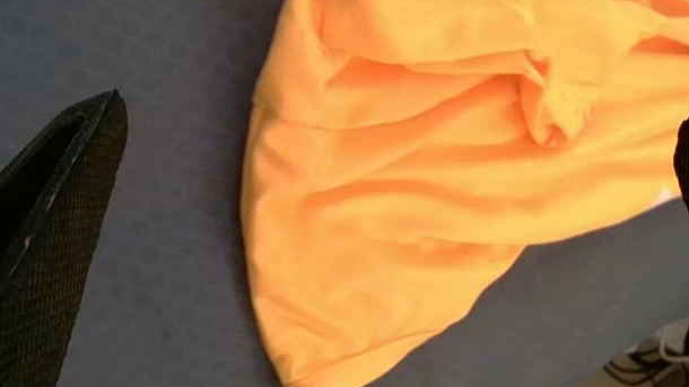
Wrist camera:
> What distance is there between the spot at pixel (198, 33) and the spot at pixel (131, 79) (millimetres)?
roughly 26 millimetres
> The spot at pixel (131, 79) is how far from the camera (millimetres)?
roughly 213 millimetres
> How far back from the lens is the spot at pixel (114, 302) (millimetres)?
roughly 220 millimetres
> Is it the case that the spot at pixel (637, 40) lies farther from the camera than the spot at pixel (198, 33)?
yes
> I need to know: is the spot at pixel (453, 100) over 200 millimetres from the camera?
yes
